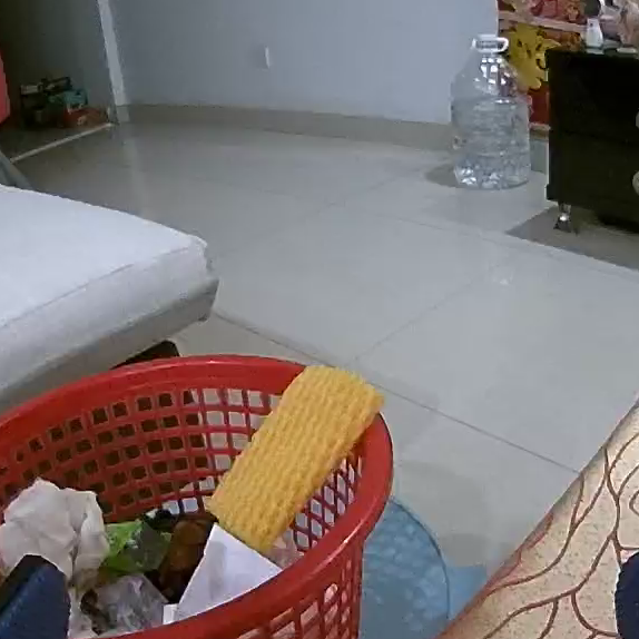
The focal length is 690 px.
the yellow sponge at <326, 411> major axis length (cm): 7.9
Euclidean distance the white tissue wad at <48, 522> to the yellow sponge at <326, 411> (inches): 5.3
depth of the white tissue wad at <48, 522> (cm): 27.9
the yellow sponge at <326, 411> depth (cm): 27.1
